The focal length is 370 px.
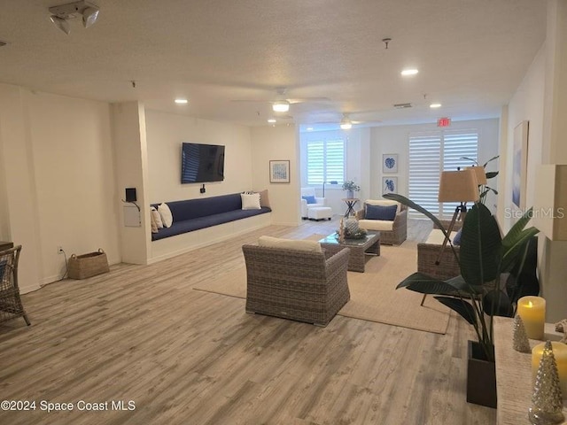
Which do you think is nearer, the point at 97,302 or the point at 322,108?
the point at 97,302

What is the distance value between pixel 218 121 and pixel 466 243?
23.5ft

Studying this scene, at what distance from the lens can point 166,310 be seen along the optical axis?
4.14m

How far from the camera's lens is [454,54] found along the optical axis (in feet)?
11.7

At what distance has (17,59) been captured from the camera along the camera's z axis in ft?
11.6

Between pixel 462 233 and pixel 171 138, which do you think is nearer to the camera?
pixel 462 233

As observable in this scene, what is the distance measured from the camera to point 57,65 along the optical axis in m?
3.77

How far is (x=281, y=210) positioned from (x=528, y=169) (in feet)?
20.9

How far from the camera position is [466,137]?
956 centimetres

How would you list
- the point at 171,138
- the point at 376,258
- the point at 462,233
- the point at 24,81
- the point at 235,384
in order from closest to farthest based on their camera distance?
the point at 462,233 < the point at 235,384 < the point at 24,81 < the point at 376,258 < the point at 171,138

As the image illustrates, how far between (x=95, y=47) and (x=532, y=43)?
3.86 m

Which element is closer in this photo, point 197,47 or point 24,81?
point 197,47

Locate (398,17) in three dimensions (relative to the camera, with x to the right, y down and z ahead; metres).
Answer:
(0.82, -1.40, 2.64)

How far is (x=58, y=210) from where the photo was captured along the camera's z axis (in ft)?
17.4

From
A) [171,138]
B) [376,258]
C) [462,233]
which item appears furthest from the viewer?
[171,138]

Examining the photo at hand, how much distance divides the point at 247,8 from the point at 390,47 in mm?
1473

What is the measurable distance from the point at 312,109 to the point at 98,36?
4405mm

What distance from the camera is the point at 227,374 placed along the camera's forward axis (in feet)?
9.41

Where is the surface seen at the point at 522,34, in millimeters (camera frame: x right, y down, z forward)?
(1974, -1476, 3051)

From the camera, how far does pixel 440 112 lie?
7.77m

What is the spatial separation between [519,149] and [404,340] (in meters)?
2.81

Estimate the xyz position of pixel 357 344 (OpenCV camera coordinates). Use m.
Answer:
(0.66, 1.18, 3.29)

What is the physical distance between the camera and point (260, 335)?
3502 millimetres
